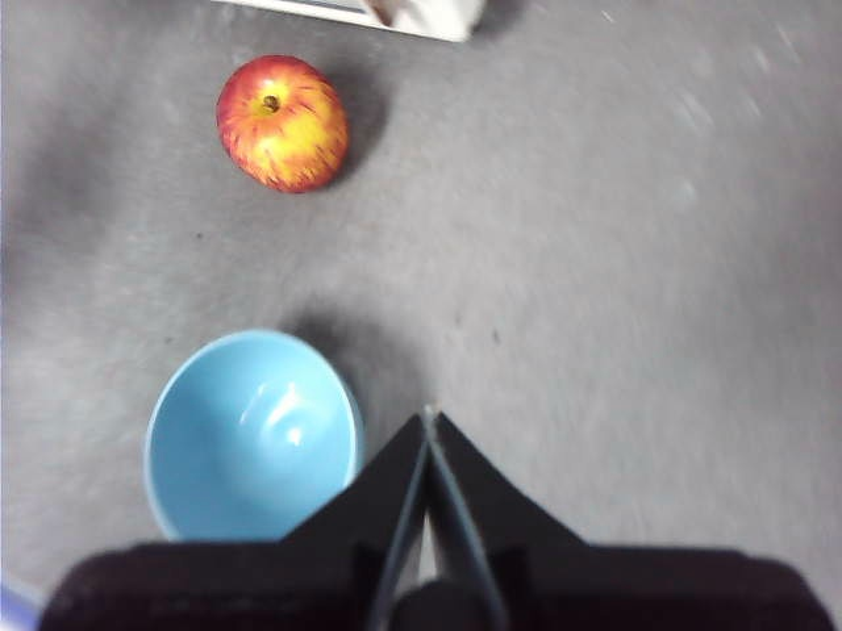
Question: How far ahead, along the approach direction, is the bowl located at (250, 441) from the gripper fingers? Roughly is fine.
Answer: 8 inches.

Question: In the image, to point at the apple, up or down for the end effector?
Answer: Up.

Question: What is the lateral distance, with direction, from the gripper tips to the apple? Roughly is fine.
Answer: Left: 3 inches.

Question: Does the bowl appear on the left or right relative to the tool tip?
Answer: Left.

